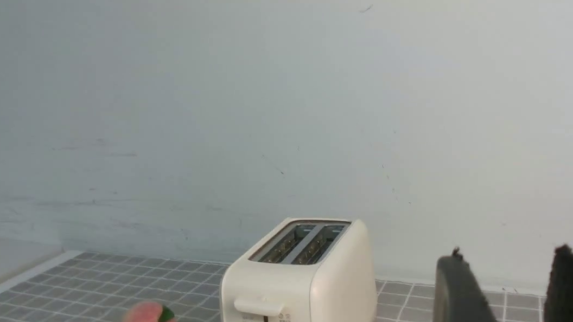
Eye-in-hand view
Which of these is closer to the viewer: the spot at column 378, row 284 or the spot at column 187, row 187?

the spot at column 378, row 284

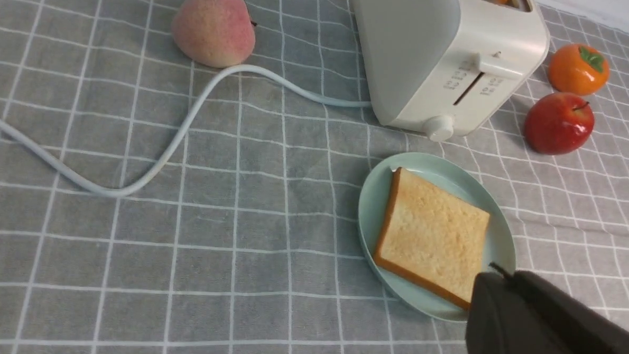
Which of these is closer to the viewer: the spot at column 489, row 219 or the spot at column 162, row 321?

the spot at column 162, row 321

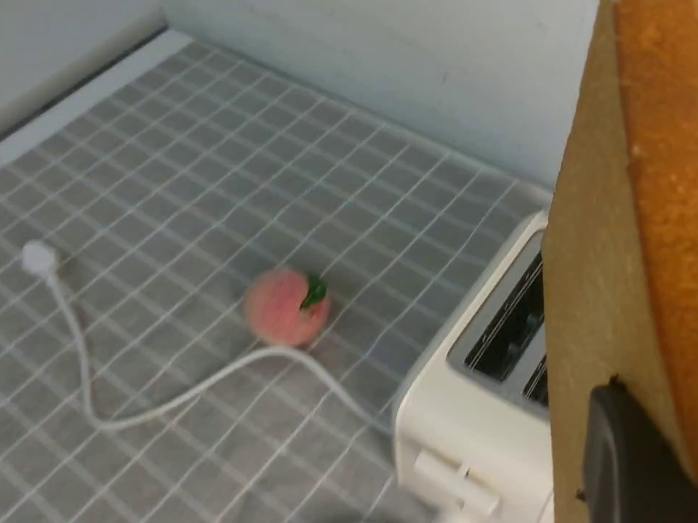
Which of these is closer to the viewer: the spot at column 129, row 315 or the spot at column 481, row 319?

the spot at column 481, row 319

